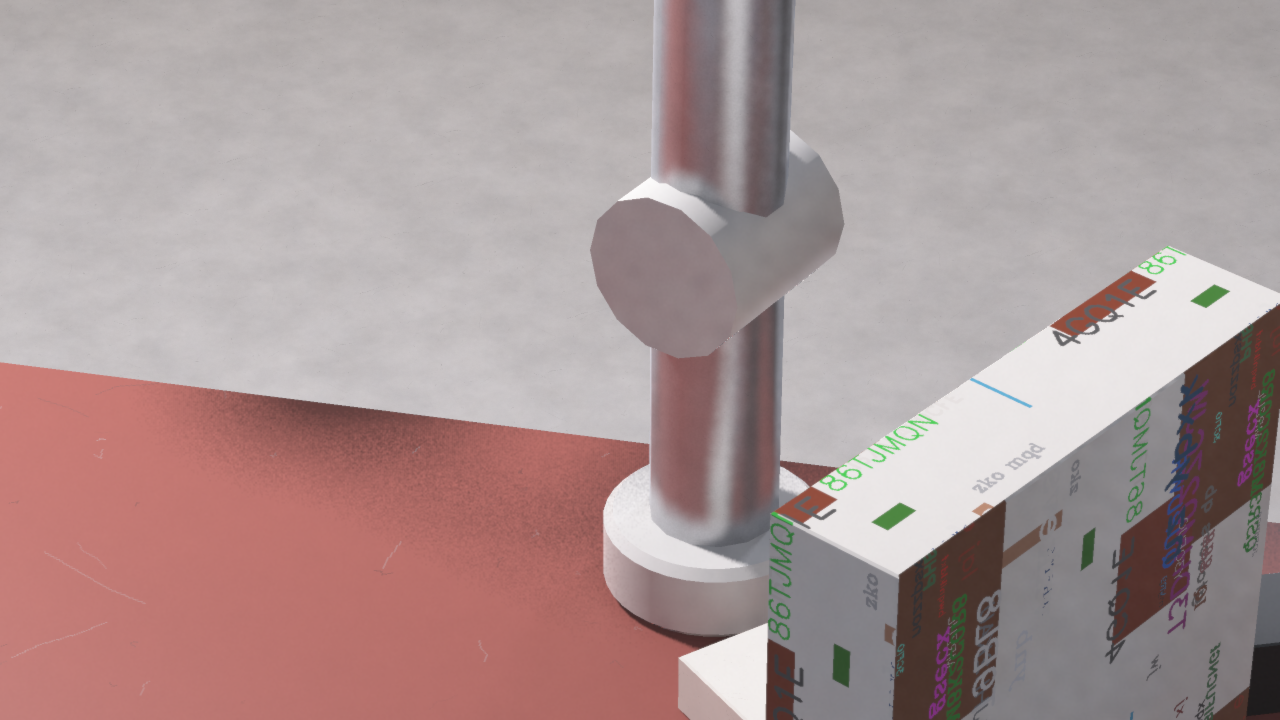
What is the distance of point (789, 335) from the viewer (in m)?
3.576

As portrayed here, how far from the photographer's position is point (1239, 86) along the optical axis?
3.956 meters

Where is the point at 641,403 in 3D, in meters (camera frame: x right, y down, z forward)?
(0.001, 0.038, 3.484)

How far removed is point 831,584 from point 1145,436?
13.0 centimetres

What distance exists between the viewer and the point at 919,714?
123.0cm

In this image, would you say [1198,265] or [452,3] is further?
[452,3]

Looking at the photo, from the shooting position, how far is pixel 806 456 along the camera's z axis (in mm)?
3417

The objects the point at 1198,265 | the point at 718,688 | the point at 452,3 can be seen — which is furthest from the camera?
the point at 452,3

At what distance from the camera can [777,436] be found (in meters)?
1.640

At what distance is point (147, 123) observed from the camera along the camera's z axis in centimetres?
389.1

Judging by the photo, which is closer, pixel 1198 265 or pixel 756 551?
pixel 1198 265

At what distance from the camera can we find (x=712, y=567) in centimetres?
163.6

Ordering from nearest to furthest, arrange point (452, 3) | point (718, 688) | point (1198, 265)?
point (1198, 265), point (718, 688), point (452, 3)

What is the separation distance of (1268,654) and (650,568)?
0.254 meters

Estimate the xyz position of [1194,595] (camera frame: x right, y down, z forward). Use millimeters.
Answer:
(188, 80, 1347)

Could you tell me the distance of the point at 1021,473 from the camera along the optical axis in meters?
1.233

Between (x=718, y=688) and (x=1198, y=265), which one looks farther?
(x=718, y=688)

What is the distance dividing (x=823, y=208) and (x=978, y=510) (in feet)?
1.285

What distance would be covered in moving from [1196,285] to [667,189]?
0.296m

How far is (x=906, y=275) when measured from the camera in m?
3.661

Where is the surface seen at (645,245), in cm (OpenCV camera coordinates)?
(0.2, -4.5, 156.8)

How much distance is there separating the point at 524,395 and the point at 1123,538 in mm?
2219

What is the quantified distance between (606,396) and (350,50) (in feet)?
2.226
